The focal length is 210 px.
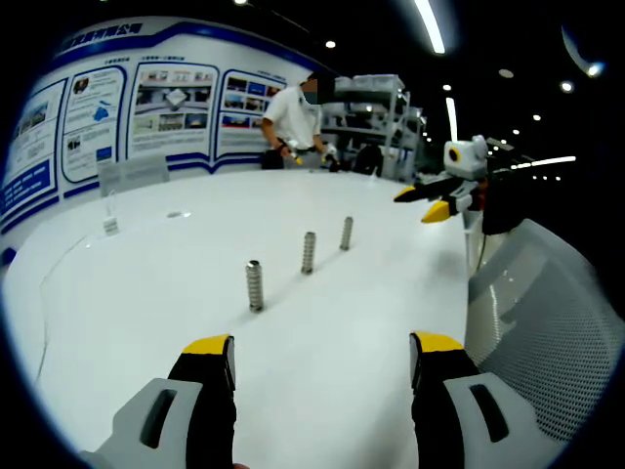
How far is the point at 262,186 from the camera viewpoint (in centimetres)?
79.7

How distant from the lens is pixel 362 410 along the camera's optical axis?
0.384 feet

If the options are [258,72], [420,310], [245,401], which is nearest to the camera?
[245,401]

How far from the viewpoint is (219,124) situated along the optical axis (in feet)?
6.21

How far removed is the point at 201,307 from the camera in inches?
7.69

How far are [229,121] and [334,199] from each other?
6.851 feet

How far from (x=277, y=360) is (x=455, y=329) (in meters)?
0.21

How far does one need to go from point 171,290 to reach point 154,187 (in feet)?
2.69

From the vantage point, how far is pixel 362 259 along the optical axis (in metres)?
0.34

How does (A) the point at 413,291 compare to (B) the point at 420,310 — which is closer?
(B) the point at 420,310

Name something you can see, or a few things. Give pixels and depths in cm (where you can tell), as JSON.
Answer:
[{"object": "grey mesh chair", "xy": [547, 313]}, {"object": "white shirt", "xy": [290, 116], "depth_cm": 133.6}]

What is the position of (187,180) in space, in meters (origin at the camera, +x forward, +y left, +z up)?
(0.839, 0.640, 0.295)

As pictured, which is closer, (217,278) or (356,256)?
(217,278)

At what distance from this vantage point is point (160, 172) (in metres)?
0.85

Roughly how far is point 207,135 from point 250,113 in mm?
630

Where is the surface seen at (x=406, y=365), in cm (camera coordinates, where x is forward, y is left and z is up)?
(15.8, -8.5, -11.9)

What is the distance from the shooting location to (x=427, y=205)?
898 mm

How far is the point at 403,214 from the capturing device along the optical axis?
663 millimetres
